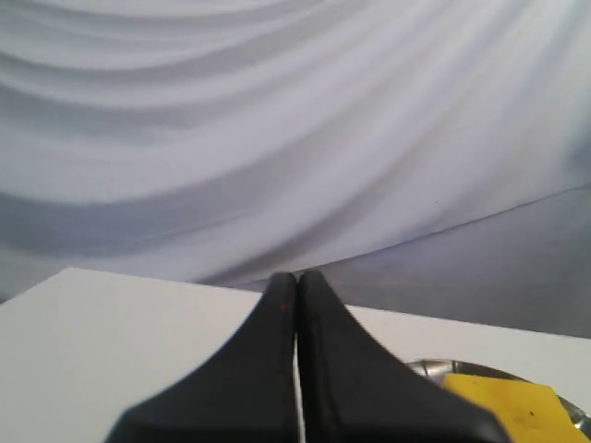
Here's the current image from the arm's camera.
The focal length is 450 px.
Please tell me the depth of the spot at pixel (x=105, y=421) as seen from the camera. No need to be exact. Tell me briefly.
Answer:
About 18 inches.
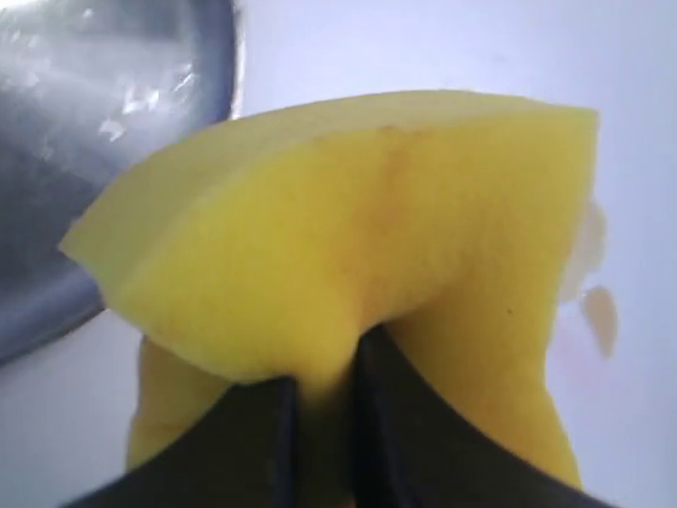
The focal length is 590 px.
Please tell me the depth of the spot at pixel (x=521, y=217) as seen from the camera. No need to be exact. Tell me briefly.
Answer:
About 5 inches.
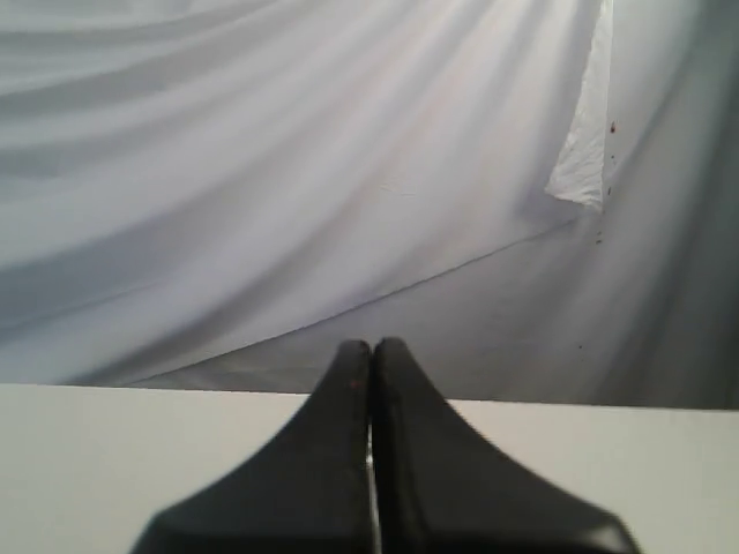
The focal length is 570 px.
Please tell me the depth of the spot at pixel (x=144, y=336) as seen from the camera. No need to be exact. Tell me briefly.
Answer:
About 45 inches.
